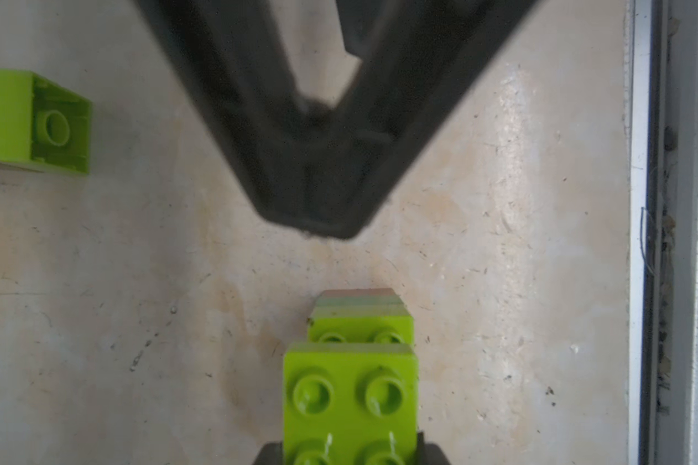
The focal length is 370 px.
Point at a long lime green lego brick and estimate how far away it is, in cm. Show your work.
Pixel: (350, 386)
Edges: (283, 449), (415, 450)
Size in pixels = √((415 − 283)² + (450 − 449)²) = 132 px
True size ≈ 2.9 cm
Depth = focal length × true size ÷ size in pixels = 370 × 2.9 ÷ 132 = 8.1 cm
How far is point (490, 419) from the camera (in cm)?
16.3
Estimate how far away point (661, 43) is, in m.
0.16
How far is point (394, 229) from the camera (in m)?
0.16
